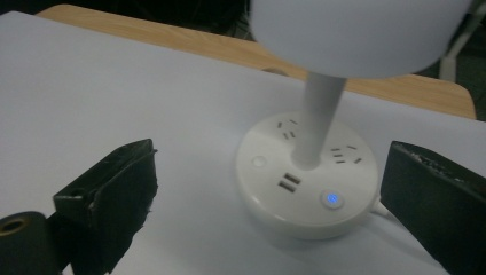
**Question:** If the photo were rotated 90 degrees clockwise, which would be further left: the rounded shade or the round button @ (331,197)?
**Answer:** the round button

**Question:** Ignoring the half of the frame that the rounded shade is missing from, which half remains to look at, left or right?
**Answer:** right

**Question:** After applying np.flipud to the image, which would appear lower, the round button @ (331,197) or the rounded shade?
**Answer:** the rounded shade

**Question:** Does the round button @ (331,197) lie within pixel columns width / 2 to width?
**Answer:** yes

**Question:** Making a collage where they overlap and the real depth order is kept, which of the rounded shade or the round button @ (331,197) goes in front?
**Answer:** the rounded shade

